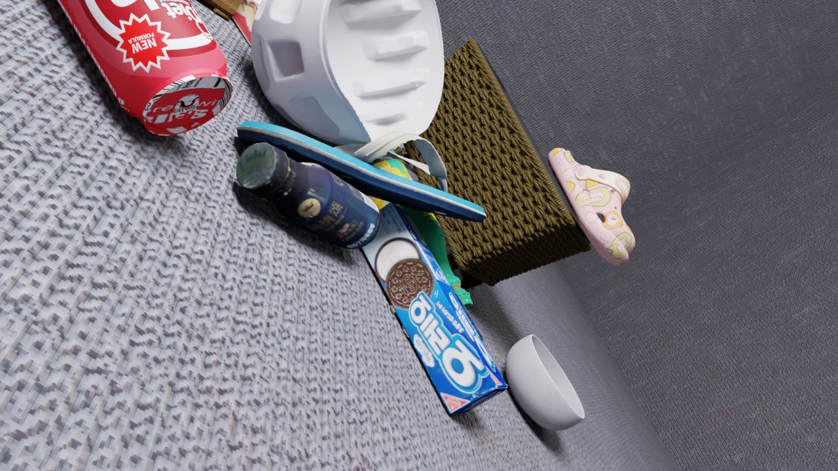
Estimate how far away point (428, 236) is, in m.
0.695
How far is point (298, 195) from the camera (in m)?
0.497
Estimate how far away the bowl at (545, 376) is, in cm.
83.2
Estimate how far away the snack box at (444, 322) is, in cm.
62.9
